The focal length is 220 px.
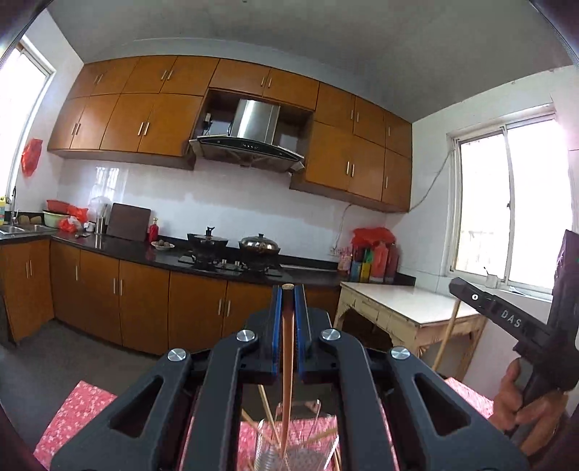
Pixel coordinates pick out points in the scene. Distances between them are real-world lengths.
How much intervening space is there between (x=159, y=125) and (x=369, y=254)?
204.9cm

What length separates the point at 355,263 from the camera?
194.6 cm

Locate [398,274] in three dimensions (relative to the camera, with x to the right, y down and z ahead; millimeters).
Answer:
(1010, 356, 1862)

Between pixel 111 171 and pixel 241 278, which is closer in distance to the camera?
pixel 241 278

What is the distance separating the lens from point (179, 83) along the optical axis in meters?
1.29

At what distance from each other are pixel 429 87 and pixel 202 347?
2.69 m

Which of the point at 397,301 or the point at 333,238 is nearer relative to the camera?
the point at 397,301

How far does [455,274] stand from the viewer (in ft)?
4.39

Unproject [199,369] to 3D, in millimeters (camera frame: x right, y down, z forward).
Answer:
(-30, 44, 60)

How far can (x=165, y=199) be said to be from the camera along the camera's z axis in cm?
165.5

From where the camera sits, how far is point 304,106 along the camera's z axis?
1560 mm

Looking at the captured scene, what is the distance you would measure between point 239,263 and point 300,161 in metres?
0.83

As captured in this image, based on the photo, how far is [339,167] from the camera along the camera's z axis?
165.4cm

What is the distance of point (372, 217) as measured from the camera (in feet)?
7.13

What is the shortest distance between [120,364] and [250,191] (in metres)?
1.69

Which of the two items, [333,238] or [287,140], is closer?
[287,140]

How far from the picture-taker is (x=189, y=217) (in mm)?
1717
